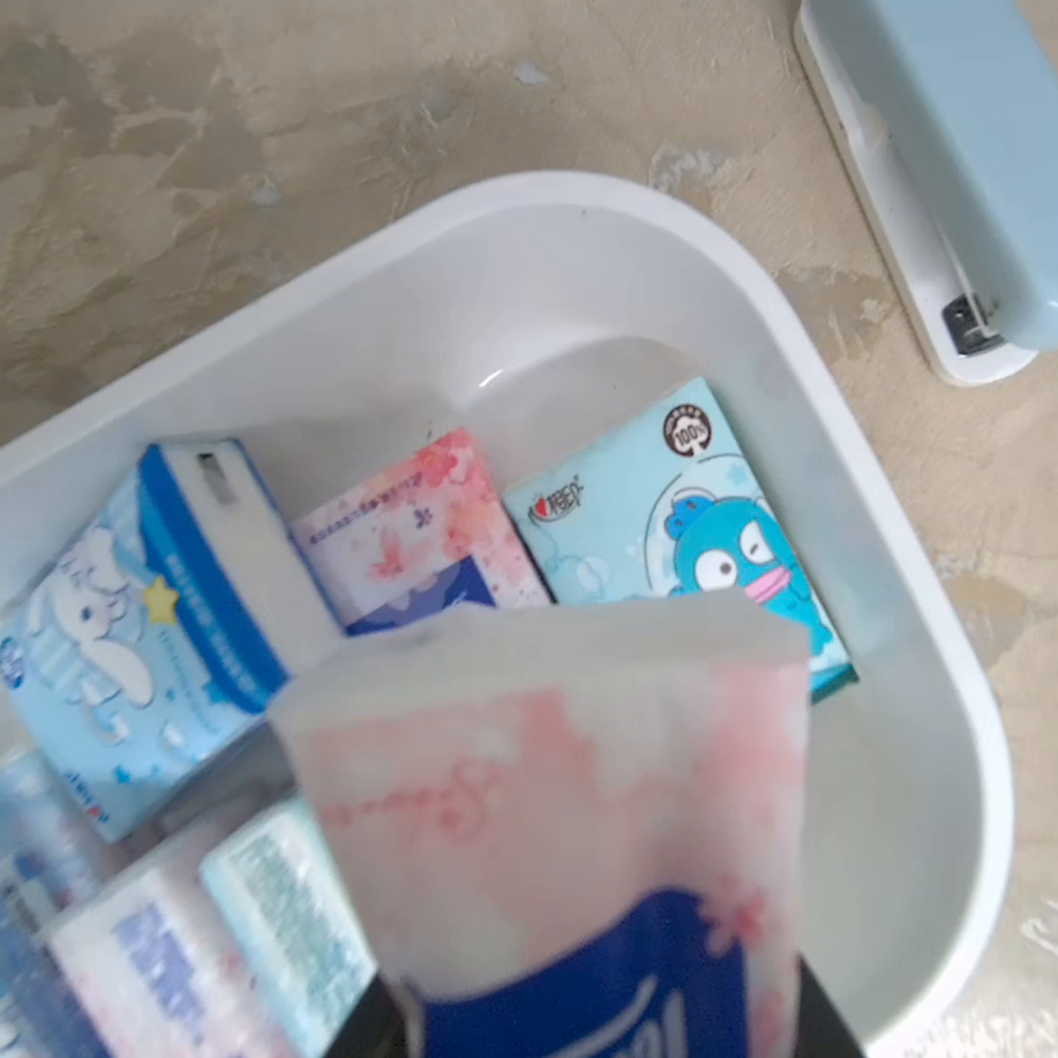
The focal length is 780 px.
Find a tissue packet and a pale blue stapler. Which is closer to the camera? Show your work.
Tissue packet: pixel (546, 767), depth ≈ 6.5 cm
Pale blue stapler: pixel (992, 195), depth ≈ 15.6 cm
Comparison: 6.5 < 15.6
Answer: tissue packet
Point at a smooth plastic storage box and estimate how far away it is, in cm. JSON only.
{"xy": [546, 297], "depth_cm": 16.8}
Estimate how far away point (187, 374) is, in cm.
13.6
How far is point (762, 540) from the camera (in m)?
0.165
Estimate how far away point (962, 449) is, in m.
0.196
